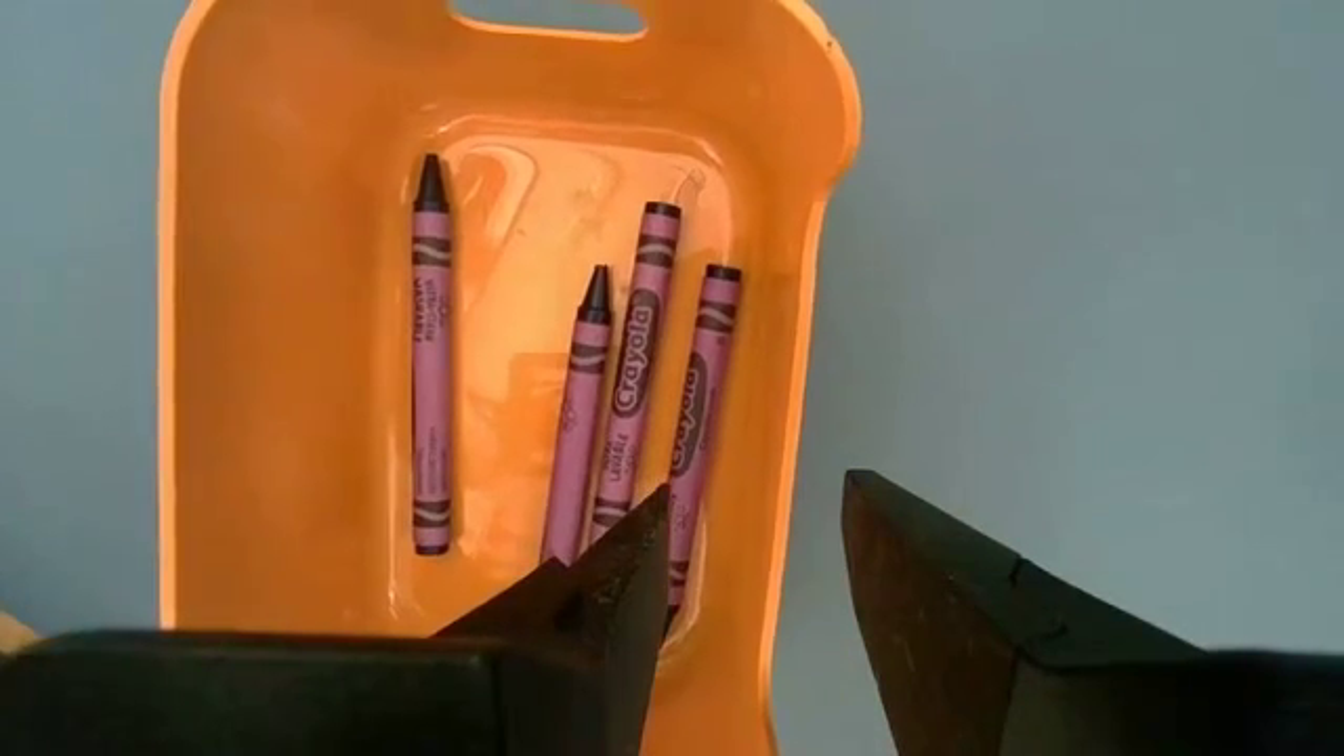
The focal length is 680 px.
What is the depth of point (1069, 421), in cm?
16.7
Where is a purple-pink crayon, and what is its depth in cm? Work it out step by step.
Pixel: (431, 234)
Edge pixels: (431, 156), (431, 555)
Span in pixels = 555 − 156 = 399 px
True span ≈ 9.2 cm
Depth = focal length × true span / span in pixels = 680 × 9.2 / 399 = 15.7 cm
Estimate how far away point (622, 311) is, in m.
0.159
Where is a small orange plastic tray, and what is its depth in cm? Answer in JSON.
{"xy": [694, 112], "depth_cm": 14.5}
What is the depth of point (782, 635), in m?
0.177
